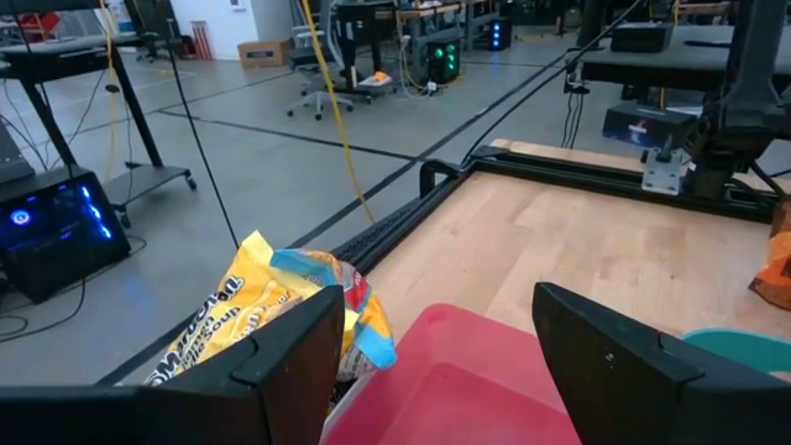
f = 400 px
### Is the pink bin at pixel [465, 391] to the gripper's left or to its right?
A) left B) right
B) right

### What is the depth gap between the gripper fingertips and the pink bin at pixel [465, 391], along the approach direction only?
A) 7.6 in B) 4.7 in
A) 7.6 in

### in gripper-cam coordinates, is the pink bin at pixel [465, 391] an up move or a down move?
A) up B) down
B) down

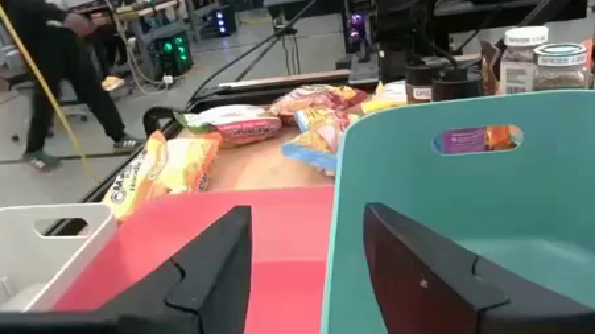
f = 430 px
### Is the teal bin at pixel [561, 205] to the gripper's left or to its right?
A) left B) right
B) right

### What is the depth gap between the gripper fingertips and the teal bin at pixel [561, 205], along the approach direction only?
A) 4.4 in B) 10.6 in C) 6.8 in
C) 6.8 in

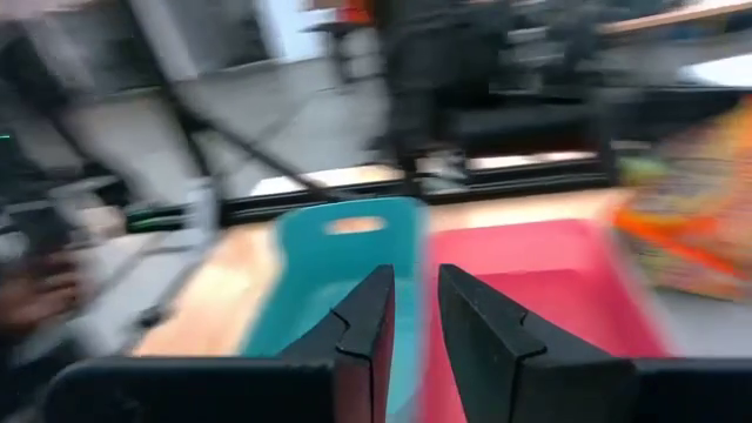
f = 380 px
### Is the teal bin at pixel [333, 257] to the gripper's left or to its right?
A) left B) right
A) left

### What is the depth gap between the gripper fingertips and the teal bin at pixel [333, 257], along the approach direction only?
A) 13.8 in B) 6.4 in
A) 13.8 in

